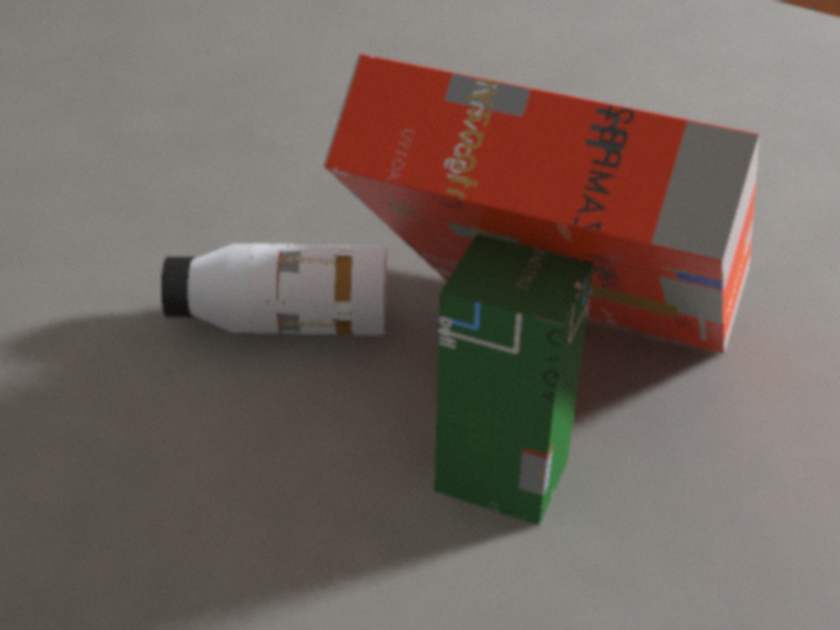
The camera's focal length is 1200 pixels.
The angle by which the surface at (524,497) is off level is 90°.
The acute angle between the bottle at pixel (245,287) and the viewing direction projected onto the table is 90°.
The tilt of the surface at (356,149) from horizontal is 41°.
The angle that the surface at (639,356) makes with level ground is 0°.
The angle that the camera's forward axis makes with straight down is 49°.
